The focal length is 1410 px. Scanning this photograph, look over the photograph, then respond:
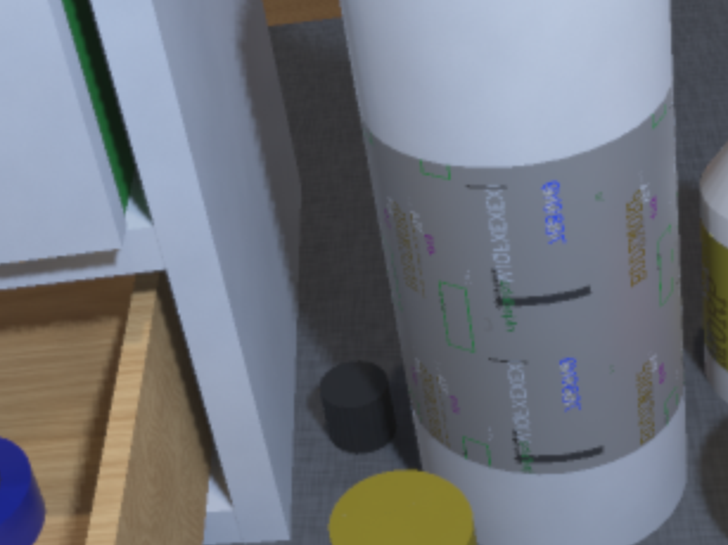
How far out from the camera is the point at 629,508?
470mm

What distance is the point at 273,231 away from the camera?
556mm

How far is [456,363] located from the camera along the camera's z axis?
1.434 ft

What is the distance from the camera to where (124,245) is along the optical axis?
42.1 centimetres

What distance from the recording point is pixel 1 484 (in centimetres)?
48.3

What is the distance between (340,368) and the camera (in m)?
0.53
